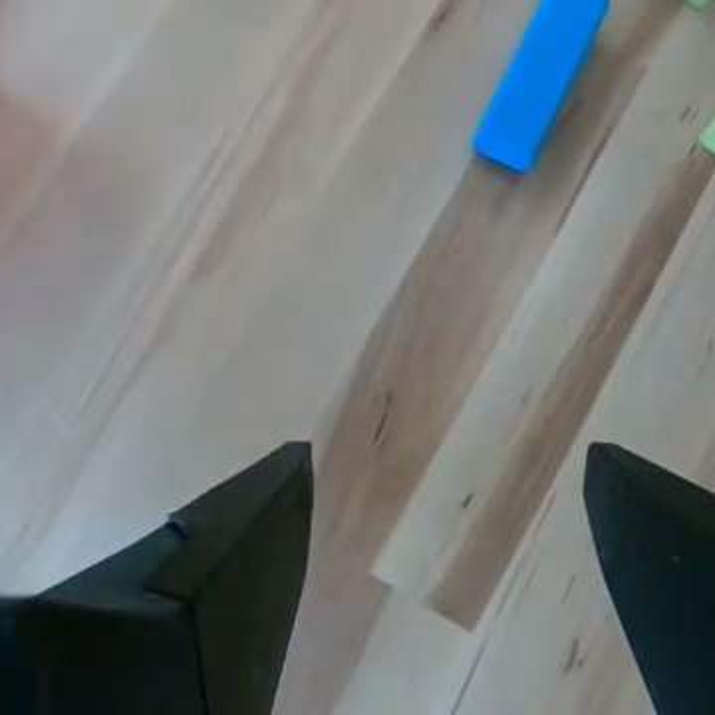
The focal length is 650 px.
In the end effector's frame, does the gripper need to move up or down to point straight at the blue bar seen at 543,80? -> up
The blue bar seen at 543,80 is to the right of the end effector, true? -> yes
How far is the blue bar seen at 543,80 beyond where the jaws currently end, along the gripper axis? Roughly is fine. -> 17 centimetres
